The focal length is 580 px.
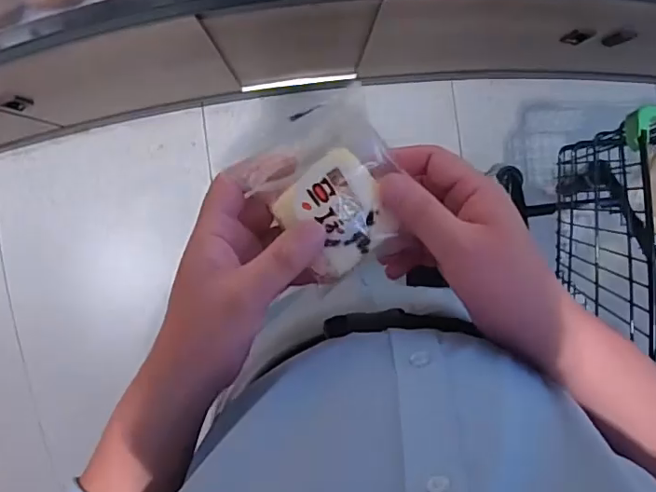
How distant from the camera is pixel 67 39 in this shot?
82.5cm

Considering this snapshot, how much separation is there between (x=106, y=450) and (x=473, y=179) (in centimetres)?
28.3

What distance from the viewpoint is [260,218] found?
0.36 m

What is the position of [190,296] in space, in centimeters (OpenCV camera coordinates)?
(-7.9, 2.8, 32.4)

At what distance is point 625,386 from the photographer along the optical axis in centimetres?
30.7

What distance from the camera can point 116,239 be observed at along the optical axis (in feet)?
4.53

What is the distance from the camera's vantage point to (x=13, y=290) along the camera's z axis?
133.2 cm

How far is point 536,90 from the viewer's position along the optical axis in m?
1.33

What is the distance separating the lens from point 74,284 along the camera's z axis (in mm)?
1366

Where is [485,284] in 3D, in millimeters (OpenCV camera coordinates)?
(91, 21, 324)

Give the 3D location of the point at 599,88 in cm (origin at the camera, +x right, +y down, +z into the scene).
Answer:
(68.8, -43.0, 133.0)

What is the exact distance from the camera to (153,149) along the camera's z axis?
137.0 cm

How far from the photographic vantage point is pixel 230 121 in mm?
1360
